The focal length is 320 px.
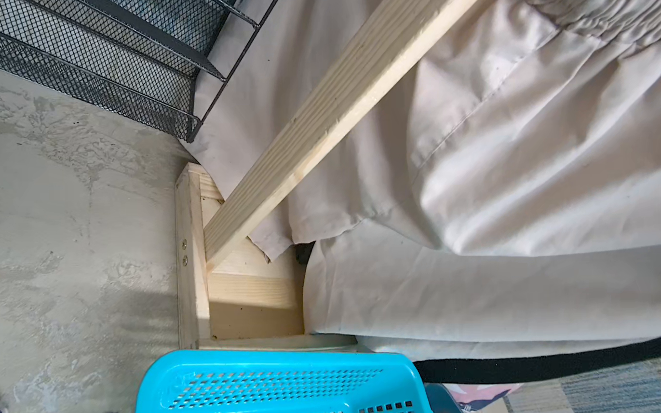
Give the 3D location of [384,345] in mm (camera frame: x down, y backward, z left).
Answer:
(158, -401, -62)

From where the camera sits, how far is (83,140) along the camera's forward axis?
0.366 meters

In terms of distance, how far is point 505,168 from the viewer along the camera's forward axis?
0.843 ft

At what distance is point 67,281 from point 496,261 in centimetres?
40.9

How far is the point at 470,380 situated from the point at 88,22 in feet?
2.038

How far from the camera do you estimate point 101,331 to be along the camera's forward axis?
289 mm

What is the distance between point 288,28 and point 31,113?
0.317 m

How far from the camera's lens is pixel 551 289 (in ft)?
0.953

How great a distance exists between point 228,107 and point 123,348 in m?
0.297

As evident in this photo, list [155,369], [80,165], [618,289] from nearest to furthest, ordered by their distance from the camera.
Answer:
[155,369] < [618,289] < [80,165]

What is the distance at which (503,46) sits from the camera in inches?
8.87

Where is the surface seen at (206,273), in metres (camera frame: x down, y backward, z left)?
(0.071, -0.343, 0.140)

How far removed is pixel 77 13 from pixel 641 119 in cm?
54.4

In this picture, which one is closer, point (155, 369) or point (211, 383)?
point (155, 369)

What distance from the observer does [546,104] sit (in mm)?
241

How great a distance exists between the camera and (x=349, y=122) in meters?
0.227

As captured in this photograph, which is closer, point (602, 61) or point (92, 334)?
point (602, 61)

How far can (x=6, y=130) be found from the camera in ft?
1.022

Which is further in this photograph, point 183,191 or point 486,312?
point 183,191

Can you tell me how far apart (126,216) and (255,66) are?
9.14 inches

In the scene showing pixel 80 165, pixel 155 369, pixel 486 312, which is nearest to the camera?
pixel 155 369

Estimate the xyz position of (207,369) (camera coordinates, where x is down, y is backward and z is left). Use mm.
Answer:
(129, -255, 104)

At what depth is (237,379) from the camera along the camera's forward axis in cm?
29.3
